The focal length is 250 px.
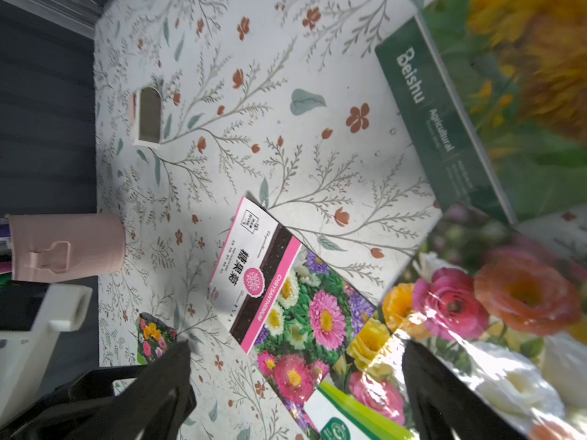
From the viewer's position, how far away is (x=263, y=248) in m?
0.210

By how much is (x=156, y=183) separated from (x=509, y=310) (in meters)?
0.357

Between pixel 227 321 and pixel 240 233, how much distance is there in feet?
0.268

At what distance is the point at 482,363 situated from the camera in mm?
121

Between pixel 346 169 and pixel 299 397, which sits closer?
pixel 346 169

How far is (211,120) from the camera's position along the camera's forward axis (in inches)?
9.81

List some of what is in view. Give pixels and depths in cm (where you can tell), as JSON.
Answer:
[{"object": "pink-band aster packet", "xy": [282, 289]}, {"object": "sunflower packet", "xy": [531, 106], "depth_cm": 10.6}]

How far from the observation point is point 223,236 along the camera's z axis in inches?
9.53

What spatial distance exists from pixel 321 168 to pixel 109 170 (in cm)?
41.3

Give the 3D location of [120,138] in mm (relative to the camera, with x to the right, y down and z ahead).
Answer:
(-268, -119, 390)

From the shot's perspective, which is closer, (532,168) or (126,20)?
(532,168)

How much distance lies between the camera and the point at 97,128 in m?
0.452

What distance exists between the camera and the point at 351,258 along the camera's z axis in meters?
0.162

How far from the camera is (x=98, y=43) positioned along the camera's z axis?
1.458 feet

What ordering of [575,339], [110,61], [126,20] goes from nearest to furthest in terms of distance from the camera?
[575,339], [126,20], [110,61]

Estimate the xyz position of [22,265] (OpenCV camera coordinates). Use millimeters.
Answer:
(-316, 50, 297)

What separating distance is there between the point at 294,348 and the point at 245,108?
0.629 feet

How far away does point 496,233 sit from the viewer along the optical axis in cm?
11.6
